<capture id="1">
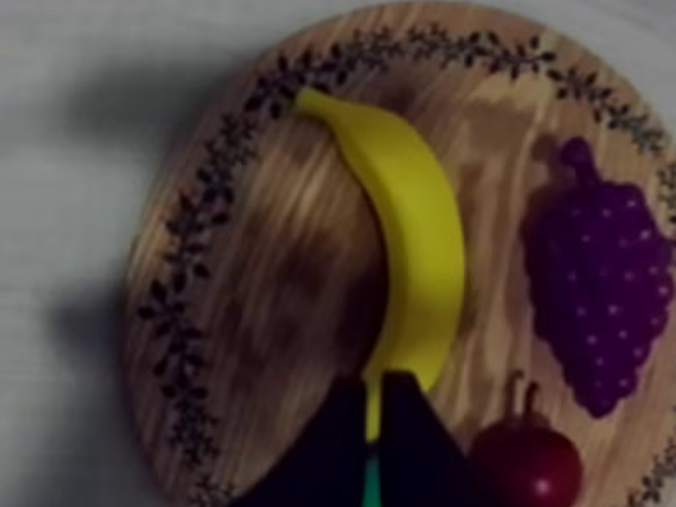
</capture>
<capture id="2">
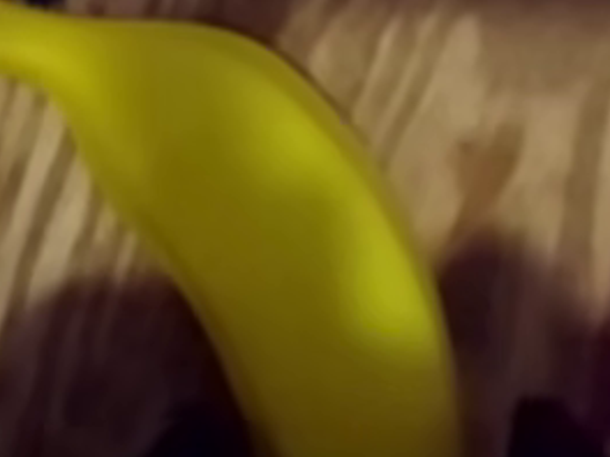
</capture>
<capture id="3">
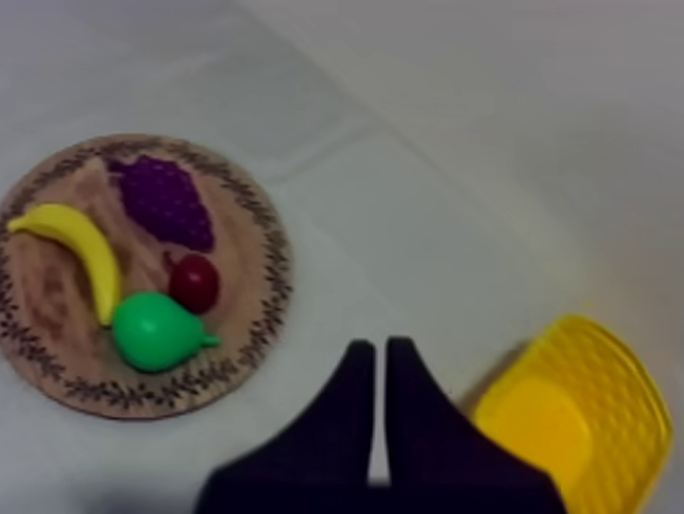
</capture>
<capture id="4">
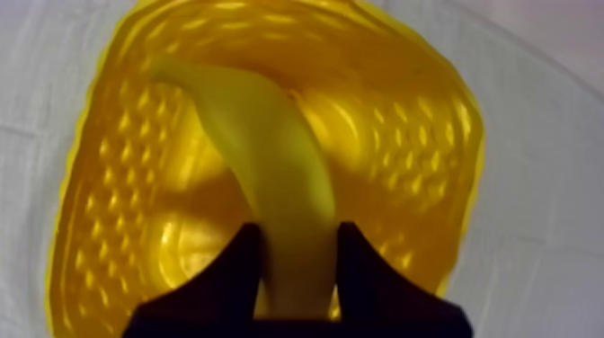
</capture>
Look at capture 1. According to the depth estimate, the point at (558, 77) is 31 centimeters from the camera.
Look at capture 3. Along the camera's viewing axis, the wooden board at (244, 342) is 45 centimeters out.
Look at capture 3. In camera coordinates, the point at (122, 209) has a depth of 49 centimeters.
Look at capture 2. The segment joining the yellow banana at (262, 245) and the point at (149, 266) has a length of 3 centimeters.
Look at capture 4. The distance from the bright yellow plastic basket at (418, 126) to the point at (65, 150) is 24 centimeters.
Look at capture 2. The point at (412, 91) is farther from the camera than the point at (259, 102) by 3 centimeters.
